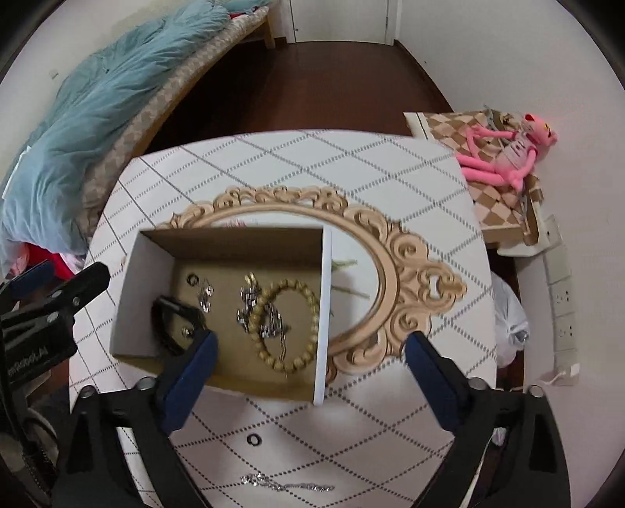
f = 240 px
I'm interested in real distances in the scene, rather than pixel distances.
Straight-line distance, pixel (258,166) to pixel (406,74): 1573 millimeters.
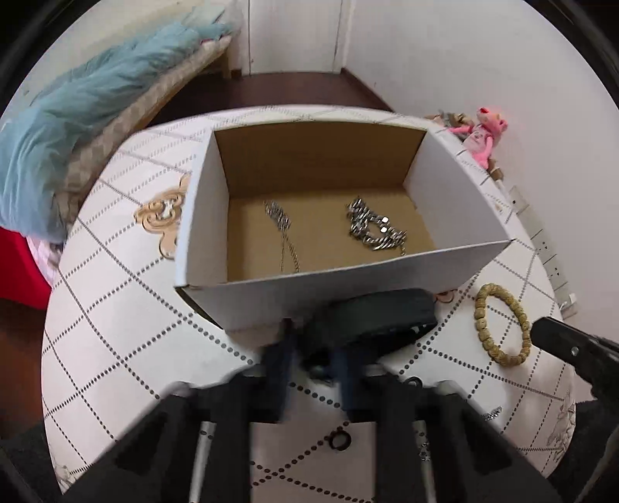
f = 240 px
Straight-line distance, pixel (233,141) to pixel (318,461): 219 millimeters.
